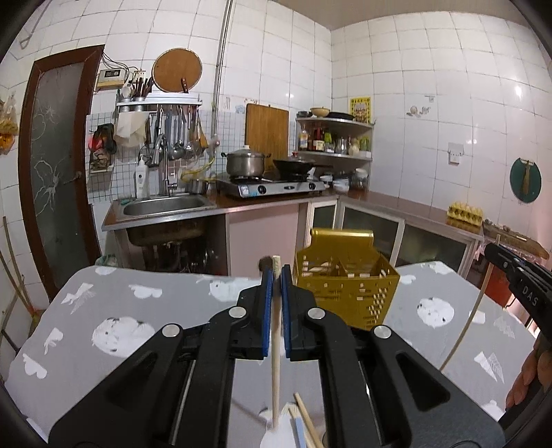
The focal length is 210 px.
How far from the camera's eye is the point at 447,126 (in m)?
1.203

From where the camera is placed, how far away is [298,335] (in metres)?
0.065

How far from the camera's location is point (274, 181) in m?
1.360

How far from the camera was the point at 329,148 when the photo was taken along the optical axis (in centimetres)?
185.1

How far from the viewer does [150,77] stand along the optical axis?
1.014 m

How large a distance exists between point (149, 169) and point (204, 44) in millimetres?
1042

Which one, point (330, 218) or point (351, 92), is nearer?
point (330, 218)

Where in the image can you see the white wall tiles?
(514,91)

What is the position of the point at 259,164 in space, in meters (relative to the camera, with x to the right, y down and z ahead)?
(-0.101, -0.346, 1.308)

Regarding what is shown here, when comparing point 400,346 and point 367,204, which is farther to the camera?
point 367,204

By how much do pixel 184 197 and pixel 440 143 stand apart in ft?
6.494

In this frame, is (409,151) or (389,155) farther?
(389,155)

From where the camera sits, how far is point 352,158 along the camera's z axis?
6.373ft

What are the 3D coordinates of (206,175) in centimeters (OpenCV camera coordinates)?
(-50.9, -32.4, 147.7)

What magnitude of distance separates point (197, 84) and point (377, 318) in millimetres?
1658

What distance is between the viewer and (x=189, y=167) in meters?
1.373

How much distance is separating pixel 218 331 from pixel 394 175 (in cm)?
203.4

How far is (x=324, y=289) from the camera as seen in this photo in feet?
0.872
